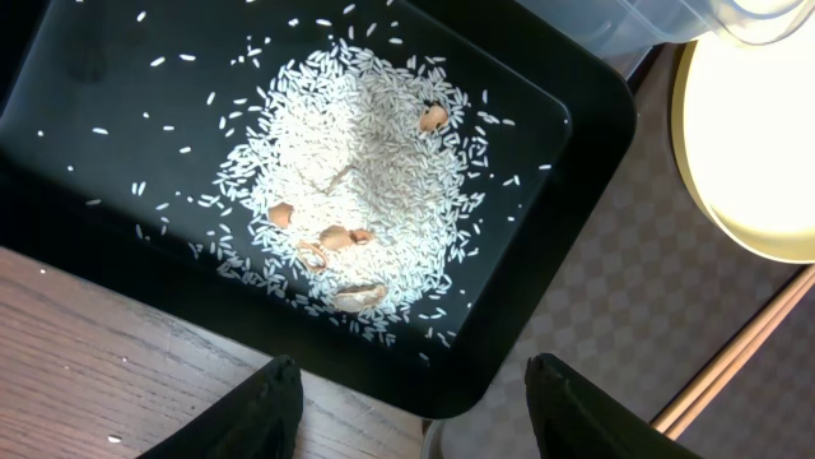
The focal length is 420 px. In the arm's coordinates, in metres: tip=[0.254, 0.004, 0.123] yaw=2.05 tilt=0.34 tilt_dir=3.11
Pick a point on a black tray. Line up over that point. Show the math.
Black tray: pixel (85, 84)
Going straight down, the gripper lands at: (369, 255)
Offset right in the picture ≈ -0.130 m
Offset up in the picture ≈ 0.082 m
Picture right, in the arm's axes = (cos(yaw), sin(yaw)) = (cos(2.05), sin(2.05)) = (-0.461, 0.887)
Picture up, in the arm's axes = (-sin(yaw), cos(yaw)) = (-0.887, -0.461)
Move = offset right · picture right + offset up · picture up = -0.130 · (-0.461, 0.887) + 0.082 · (-0.887, -0.461) = (-0.013, -0.153) m
Goal = tip + move = (0.254, 0.004) + (-0.013, -0.153) = (0.241, -0.149) m
Distance to move = √((-0.013)² + (-0.153)²) = 0.154 m
Lined up before the move (within 0.02 m)? 0.154 ≥ 0.02, so no
